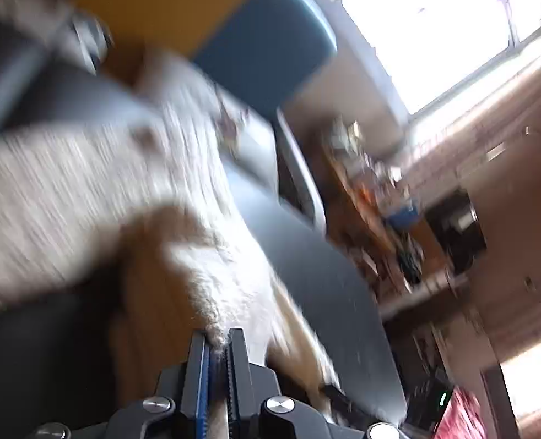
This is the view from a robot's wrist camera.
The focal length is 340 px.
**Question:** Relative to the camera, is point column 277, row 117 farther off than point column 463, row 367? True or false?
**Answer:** false

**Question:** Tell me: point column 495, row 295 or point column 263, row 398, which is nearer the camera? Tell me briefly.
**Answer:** Point column 263, row 398 is nearer.

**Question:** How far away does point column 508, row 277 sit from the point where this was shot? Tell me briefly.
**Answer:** I'd estimate 2.66 meters.

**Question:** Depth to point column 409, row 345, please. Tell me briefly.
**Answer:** Approximately 2.81 meters.

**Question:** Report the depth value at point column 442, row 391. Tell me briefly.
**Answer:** Its depth is about 0.31 meters.

